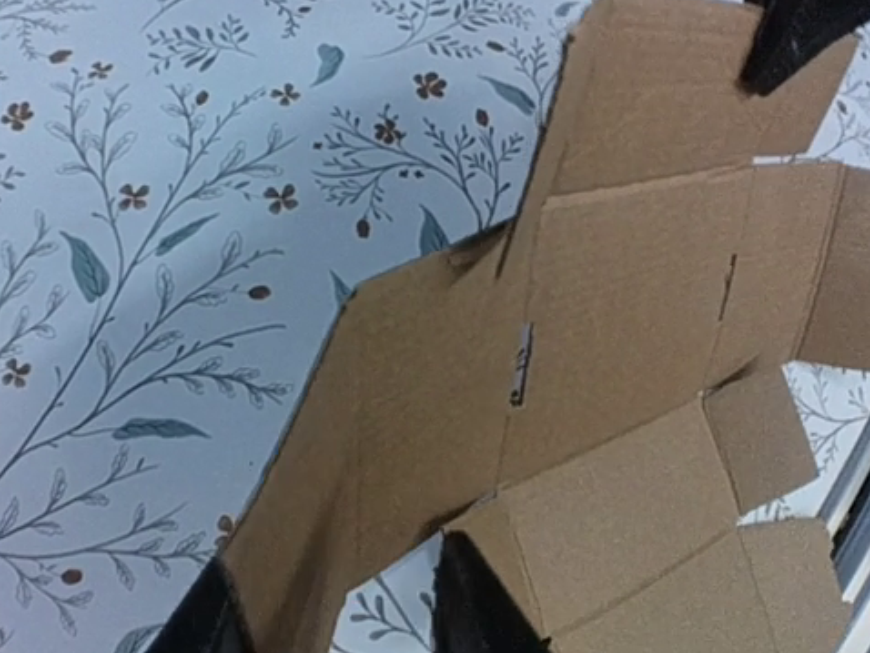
Query: If this photo were printed and then turned round through a full circle, which side would the floral cloth at (130, 82) be on, right or left?
[1] left
[2] right
Result: 1
Query: Would the floral cloth at (130, 82) mostly fit inside a crop of the image's left half?
[1] yes
[2] no
Result: 1
